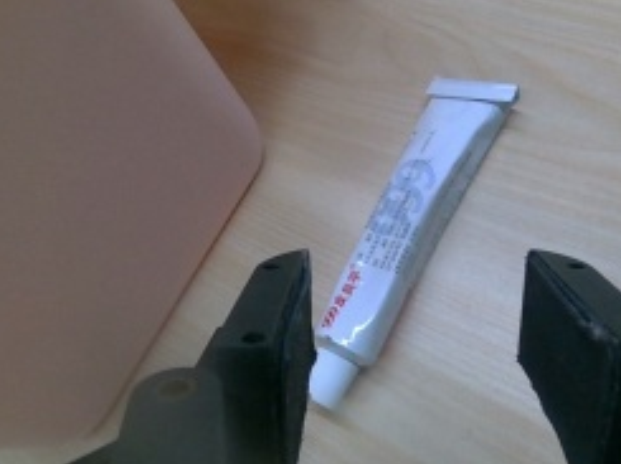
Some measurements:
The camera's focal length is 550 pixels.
<question>Toward the pink box at (11, 196): must the white tube at (404, 244) shift left or right in the frame?</question>
<answer>Left.</answer>
<question>Does the white tube at (404, 244) measure more than 5 cm in width?</question>
<answer>Nope.</answer>
